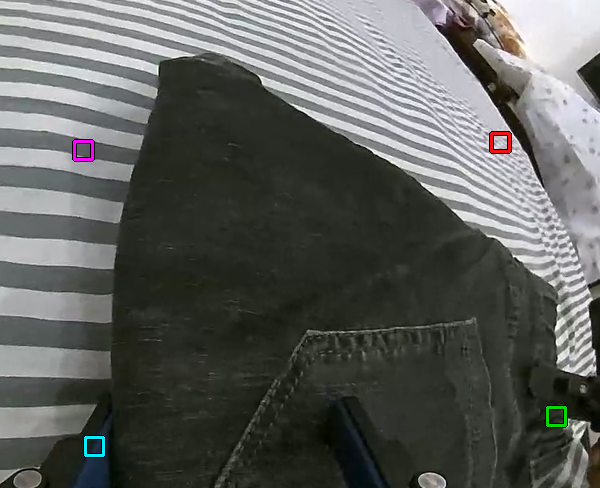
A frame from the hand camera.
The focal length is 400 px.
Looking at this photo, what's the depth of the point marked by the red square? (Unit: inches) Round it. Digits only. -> 25
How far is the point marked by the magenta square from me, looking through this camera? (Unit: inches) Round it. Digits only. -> 5
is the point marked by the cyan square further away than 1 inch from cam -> yes
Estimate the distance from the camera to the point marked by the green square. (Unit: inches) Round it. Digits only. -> 8
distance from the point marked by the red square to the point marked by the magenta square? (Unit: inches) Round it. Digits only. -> 27
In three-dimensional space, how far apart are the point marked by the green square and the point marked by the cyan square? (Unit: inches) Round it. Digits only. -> 10
